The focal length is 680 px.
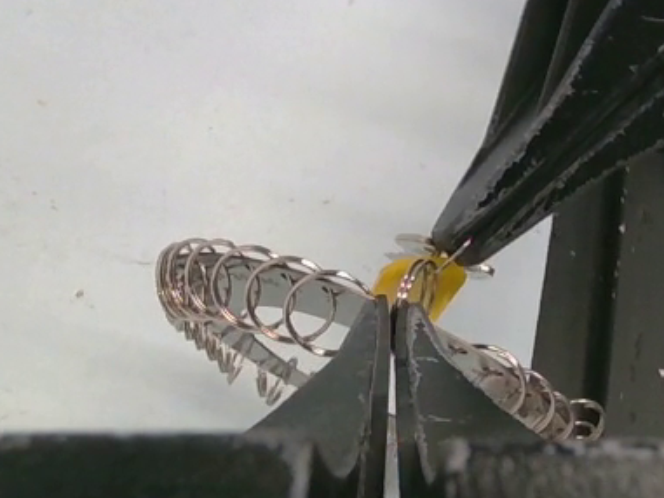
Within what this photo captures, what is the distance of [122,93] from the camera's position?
44.6 centimetres

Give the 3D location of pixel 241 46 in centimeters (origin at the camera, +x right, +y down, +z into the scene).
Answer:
(-6.0, -13.7, 46.4)

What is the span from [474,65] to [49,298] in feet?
0.99

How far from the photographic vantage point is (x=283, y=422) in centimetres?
8.6

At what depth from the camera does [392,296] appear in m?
0.16

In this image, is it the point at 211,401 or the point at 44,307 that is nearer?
the point at 211,401

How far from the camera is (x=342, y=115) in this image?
439 millimetres

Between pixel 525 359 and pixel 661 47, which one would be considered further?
pixel 525 359

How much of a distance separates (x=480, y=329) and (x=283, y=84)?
0.674ft

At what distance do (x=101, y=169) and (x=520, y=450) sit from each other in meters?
0.42

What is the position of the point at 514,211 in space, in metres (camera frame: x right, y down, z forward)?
(0.040, -0.008, 0.144)

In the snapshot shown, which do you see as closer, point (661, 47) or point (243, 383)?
point (661, 47)

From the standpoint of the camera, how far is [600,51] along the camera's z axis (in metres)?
0.13

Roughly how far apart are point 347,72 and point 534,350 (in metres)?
0.22

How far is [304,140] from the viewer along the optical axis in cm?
43.1

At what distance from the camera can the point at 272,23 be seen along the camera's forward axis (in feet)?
1.55

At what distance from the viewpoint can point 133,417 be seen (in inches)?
14.06

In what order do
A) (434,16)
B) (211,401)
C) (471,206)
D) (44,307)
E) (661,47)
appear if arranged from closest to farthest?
(661,47), (471,206), (211,401), (44,307), (434,16)

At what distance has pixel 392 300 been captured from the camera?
0.16 m

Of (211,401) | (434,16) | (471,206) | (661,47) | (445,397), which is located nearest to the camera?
(445,397)

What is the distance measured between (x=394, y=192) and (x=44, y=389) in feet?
0.72

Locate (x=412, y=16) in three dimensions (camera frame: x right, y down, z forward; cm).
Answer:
(5.7, -16.5, 47.7)

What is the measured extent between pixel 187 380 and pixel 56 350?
0.233ft
